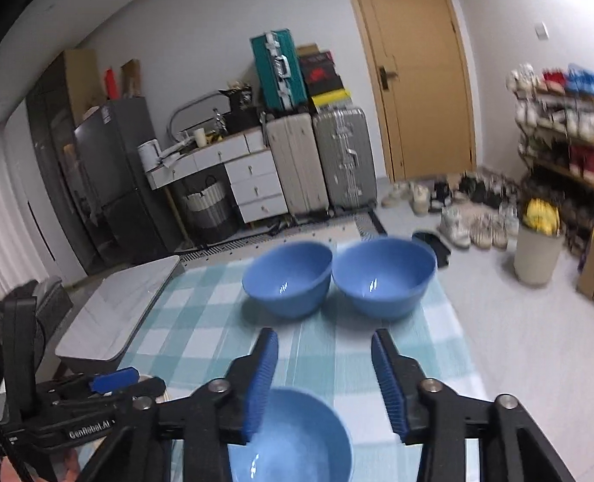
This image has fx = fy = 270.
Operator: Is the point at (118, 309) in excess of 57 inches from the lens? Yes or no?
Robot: no
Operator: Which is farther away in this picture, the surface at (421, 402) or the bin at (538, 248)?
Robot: the bin at (538, 248)
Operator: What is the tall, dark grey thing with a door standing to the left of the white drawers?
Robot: A refrigerator
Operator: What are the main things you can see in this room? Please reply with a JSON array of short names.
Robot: ["blue bowls", "checkered tablecloth", "table", "suitcases", "shoes", "shoe rack", "door", "refrigerator", "white drawers", "laundry basket", "bin", "robot grippers"]
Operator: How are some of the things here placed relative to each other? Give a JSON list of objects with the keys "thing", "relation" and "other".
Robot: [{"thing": "blue bowls", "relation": "on", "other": "checkered cloth"}, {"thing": "teal suitcase", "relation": "on", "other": "grey suitcase"}, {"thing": "grey suitcases", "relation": "next to", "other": "white drawers"}, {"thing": "yellow item", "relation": "in", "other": "light-coloured bin"}]
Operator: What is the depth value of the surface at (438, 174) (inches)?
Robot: 85.2 inches
